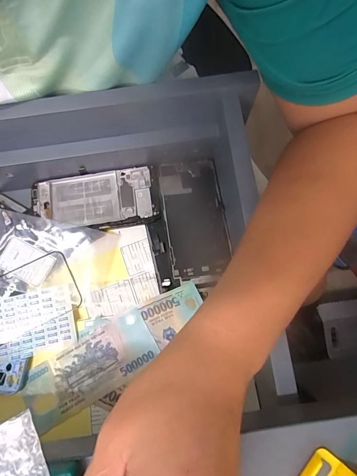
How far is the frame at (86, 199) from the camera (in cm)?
38.3
